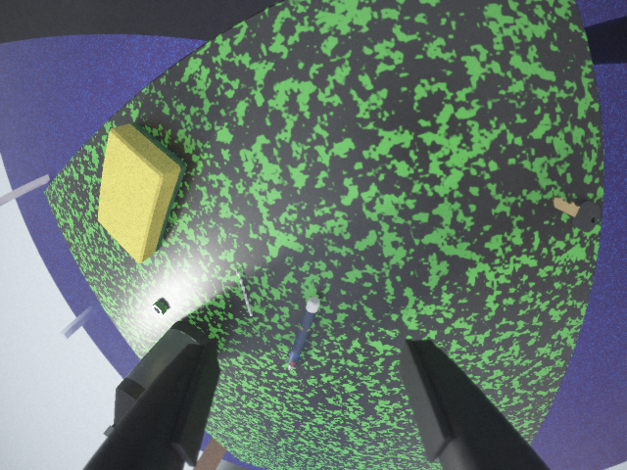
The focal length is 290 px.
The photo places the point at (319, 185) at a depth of 18.5 cm.
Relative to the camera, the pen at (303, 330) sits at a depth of 23.9 cm.
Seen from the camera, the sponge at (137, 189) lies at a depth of 20.0 cm.
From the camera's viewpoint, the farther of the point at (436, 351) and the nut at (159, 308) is the nut at (159, 308).
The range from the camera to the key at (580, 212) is 13.0 cm.
